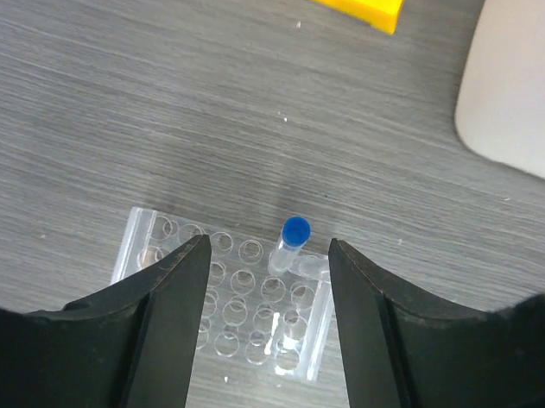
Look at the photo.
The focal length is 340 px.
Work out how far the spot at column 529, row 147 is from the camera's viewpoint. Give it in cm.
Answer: 20.8 cm.
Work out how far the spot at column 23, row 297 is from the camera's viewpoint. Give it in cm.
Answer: 22.8 cm.
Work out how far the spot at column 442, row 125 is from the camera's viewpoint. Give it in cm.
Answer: 24.9 cm.
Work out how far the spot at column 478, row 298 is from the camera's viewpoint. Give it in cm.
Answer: 24.2 cm.
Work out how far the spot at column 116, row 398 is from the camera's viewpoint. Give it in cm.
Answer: 7.0 cm.
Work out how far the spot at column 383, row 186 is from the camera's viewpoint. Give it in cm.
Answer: 24.4 cm.
